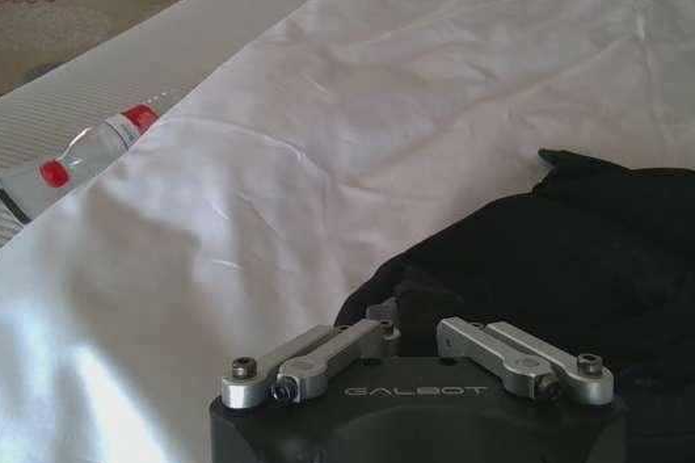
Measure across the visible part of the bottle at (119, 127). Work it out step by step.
True span: about 18.9 cm
Endpoints: (49, 186), (161, 93)
Span in pixels = sqrt((161 - 49)^2 + (186 - 93)^2) = 146 px
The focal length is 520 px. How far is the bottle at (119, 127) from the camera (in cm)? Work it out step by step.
Depth = focal length * true span / span in pixels = 520 * 18.9 / 146 = 67.3 cm
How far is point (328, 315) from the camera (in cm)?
32.7
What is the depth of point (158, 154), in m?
0.39
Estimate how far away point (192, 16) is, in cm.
111.8
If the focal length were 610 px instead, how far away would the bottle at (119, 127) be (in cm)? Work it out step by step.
Depth = focal length * true span / span in pixels = 610 * 18.9 / 146 = 79.0 cm
